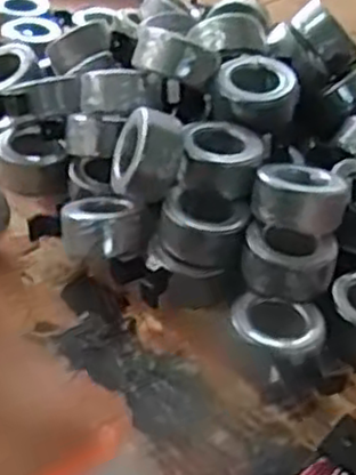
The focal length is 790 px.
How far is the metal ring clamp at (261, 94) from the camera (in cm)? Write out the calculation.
Edge pixels: (211, 94), (299, 94)
True size ≈ 7.5 cm
Size in the image = 299 − 211 = 88 px
Distance from the camera = focal length × true size ÷ size in the image = 790 × 7.5 ÷ 88 = 67.3 cm
